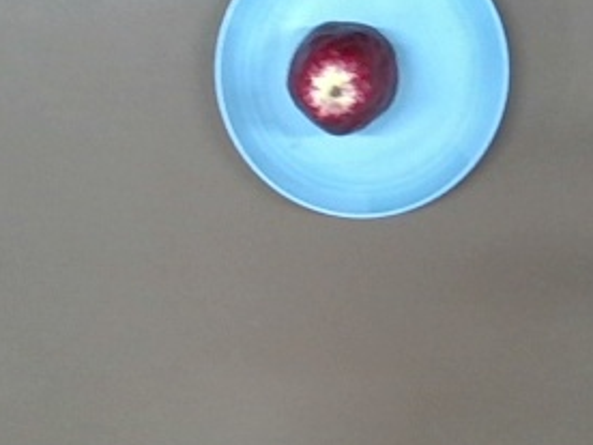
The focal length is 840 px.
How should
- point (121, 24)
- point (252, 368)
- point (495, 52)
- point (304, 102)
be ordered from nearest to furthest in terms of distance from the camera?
1. point (304, 102)
2. point (495, 52)
3. point (121, 24)
4. point (252, 368)

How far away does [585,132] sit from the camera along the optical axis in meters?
0.579

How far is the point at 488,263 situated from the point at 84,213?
305 millimetres

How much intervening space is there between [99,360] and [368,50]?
0.329m

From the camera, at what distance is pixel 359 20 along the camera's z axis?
0.574 m

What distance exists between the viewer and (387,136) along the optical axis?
58.9cm

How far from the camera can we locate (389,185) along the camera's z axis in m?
0.589

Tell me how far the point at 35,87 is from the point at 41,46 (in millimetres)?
30

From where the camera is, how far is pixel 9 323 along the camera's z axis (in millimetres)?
668

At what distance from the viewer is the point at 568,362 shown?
621mm

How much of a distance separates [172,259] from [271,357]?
0.107 m

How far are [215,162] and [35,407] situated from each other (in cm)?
25.3

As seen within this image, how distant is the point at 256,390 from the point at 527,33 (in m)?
0.336

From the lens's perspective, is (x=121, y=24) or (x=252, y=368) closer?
(x=121, y=24)

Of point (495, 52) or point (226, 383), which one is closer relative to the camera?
point (495, 52)

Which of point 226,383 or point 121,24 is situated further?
point 226,383

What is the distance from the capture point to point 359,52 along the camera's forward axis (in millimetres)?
514

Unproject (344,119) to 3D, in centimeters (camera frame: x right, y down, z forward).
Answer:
(3.1, -6.5, 52.2)

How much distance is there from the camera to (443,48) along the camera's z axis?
57.1 cm

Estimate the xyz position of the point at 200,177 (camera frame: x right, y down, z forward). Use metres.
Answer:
(-0.070, -0.034, 0.621)

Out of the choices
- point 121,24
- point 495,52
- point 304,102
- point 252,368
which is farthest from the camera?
point 252,368

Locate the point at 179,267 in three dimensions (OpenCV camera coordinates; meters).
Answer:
(-0.088, 0.034, 0.640)

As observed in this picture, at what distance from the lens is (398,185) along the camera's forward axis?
58.8 cm
